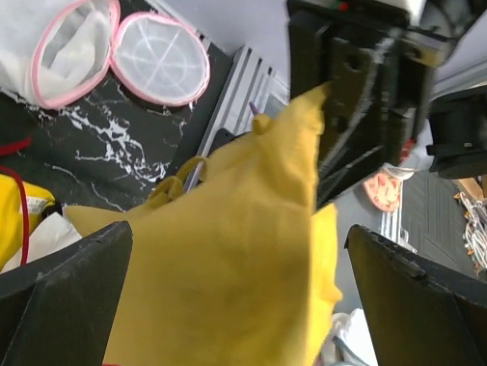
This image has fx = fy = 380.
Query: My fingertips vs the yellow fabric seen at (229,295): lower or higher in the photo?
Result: higher
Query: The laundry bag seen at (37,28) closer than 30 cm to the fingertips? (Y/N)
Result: N
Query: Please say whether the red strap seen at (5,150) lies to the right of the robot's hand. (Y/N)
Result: N
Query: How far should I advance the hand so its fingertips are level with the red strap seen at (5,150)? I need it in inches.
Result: ~8.8 in
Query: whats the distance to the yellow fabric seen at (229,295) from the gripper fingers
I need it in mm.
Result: ~32 mm
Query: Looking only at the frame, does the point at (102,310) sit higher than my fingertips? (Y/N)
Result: N
